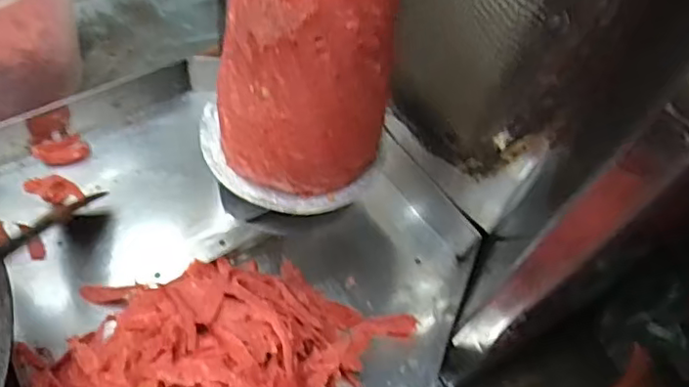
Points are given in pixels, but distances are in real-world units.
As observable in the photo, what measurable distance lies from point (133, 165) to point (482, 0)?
0.352m

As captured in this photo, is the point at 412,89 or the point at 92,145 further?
the point at 92,145

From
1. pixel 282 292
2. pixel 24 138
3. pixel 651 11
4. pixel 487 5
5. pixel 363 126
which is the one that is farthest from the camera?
pixel 24 138

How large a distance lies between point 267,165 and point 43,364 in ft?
0.831

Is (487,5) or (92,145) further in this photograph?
(92,145)

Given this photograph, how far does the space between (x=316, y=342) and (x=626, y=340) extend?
0.887ft

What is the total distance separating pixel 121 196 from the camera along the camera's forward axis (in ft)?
1.831

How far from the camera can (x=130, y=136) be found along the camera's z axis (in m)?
0.588

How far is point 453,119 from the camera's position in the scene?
19.42 inches

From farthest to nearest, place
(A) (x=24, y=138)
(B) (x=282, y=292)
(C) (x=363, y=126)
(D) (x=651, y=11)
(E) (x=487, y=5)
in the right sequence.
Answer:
(A) (x=24, y=138), (B) (x=282, y=292), (E) (x=487, y=5), (C) (x=363, y=126), (D) (x=651, y=11)

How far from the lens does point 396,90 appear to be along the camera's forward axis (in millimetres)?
533

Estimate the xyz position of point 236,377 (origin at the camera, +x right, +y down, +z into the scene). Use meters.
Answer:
(-0.076, 0.127, 0.413)

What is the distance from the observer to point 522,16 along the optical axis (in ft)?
1.309

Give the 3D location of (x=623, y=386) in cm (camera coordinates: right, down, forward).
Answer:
(24.8, 17.4, 58.6)

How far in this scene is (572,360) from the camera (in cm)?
54.7

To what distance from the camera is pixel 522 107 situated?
432 millimetres

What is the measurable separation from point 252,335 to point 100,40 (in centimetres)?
46.1

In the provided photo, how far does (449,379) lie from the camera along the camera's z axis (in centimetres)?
50.6

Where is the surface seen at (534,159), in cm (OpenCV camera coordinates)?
(13.3, -2.4, 44.7)

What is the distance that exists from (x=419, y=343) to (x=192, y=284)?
0.198 metres

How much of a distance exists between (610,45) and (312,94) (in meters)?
0.168

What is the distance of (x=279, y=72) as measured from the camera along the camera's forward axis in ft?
1.087

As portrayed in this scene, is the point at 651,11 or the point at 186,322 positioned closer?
the point at 651,11
